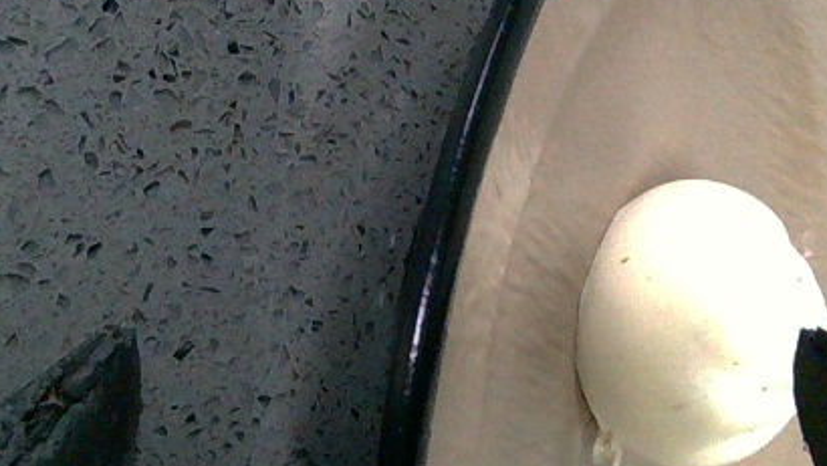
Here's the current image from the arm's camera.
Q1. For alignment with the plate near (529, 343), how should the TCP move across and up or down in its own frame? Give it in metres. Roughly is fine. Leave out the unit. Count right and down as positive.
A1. 0.02, 0.03

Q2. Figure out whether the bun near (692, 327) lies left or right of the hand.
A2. right

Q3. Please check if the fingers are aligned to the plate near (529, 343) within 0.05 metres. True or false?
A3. true

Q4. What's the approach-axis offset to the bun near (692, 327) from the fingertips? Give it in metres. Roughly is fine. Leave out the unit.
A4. 0.03

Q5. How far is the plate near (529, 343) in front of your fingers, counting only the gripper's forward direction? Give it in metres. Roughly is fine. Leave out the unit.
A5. 0.04

